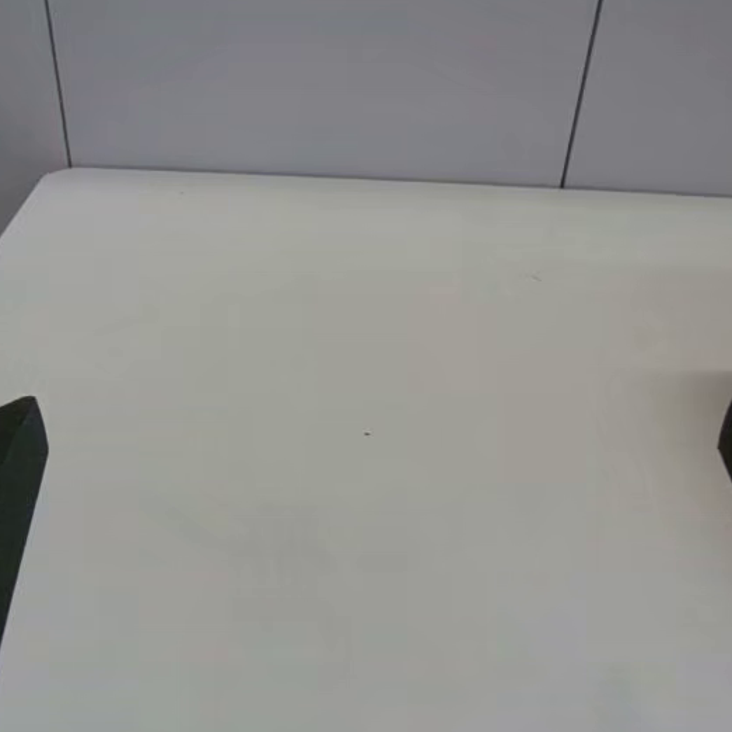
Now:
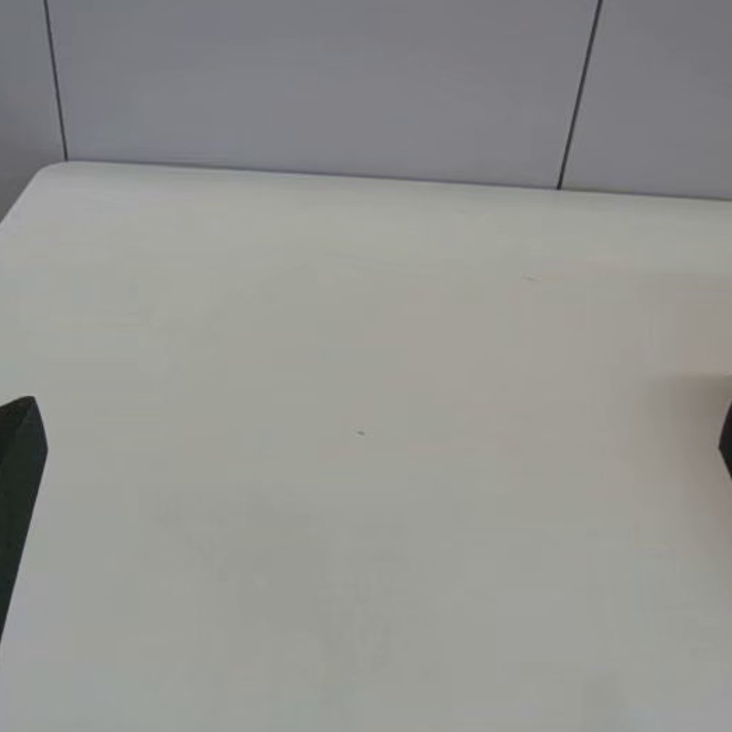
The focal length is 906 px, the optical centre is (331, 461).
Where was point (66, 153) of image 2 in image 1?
[69, 159]
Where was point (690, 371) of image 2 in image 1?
[694, 368]
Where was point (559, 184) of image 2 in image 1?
[562, 182]
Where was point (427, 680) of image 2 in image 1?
[433, 680]
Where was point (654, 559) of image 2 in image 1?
[659, 556]
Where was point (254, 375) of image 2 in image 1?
[257, 378]
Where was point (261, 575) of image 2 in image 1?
[265, 577]
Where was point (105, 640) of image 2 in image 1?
[111, 643]
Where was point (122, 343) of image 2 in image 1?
[126, 347]
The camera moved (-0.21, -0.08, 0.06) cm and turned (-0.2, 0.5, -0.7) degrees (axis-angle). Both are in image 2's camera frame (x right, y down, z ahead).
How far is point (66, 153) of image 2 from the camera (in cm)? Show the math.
Match in image 1: (69, 159)
Lens distortion: small
With the camera's turn undone = (69, 159) rotated by (0.2, -0.5, 0.7) degrees = (64, 151)
Parallax in x = 64 - 66 = -2 px, too small to triangulate
Depth by eye: about 67.7 cm
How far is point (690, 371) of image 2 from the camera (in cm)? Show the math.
Match in image 1: (694, 368)
Lens distortion: small
With the camera's turn undone = (694, 368) rotated by (0.2, -0.5, 0.7) degrees = (686, 370)
Parallax in x = 686 - 690 = -4 px, too small to triangulate
Depth by eye: about 51.8 cm
